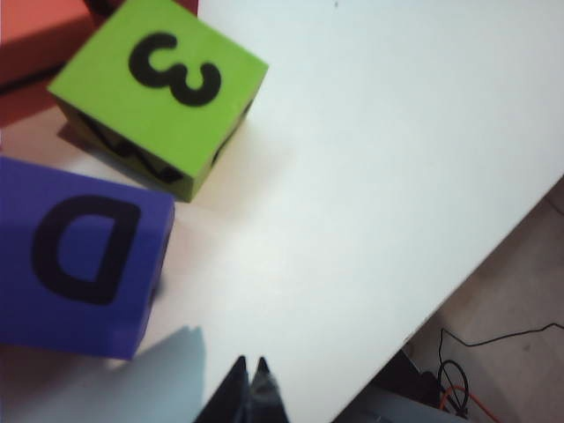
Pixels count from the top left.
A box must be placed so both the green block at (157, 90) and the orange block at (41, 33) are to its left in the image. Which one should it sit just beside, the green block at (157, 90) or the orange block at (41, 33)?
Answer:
The green block
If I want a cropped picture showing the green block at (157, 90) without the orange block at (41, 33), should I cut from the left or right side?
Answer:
Left
